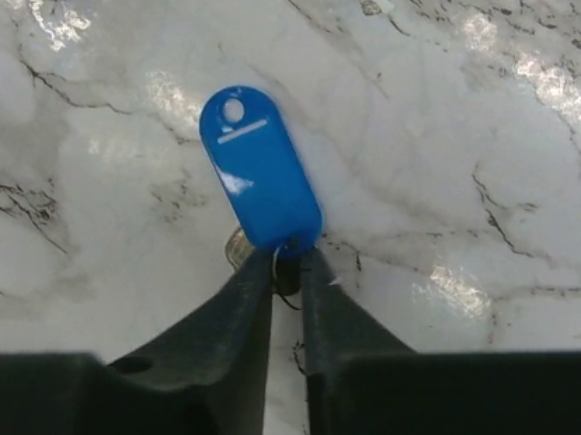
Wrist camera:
Measured along its longest side, the blue key is about 4.8cm.
The blue key measures 2.2cm across.
The Euclidean distance from the blue key at (260,170) to the marble bench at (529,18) measures 7.7cm.
